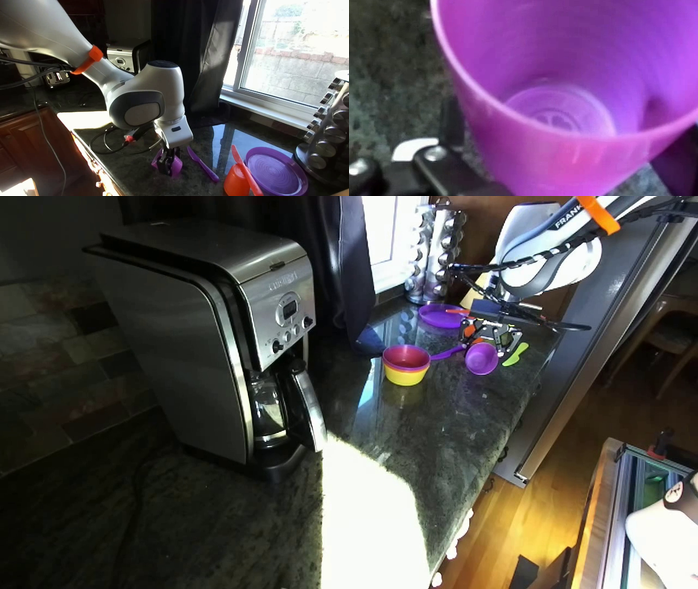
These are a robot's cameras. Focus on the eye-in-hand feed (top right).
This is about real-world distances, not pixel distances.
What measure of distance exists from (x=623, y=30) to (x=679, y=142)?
0.039 metres

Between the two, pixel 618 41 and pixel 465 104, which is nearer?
pixel 465 104

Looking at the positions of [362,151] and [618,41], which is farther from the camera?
[362,151]

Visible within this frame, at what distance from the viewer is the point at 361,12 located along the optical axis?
17.9cm

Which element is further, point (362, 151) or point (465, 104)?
point (362, 151)

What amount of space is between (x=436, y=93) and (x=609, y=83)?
7.0cm

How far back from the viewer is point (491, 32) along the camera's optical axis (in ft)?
0.525

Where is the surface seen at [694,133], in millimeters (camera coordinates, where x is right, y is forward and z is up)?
(48, 145, -10)

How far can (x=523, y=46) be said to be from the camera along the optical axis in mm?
175

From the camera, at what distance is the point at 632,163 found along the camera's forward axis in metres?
0.128

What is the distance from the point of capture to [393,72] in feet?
0.628

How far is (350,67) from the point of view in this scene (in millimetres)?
188

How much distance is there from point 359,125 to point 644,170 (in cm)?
12.9

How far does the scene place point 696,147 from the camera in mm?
139

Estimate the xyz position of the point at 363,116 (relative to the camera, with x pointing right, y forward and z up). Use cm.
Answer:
(-6.8, 19.8, -0.8)

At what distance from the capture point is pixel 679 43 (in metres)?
0.141

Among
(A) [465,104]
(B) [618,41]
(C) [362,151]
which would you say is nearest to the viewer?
(A) [465,104]

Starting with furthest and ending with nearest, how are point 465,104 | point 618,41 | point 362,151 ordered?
point 362,151 → point 618,41 → point 465,104

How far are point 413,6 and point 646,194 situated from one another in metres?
0.138

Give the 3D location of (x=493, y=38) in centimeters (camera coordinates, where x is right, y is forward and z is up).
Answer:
(-1.1, 16.2, 2.0)

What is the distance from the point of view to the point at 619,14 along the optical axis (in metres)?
0.155

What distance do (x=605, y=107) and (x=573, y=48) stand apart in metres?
0.027
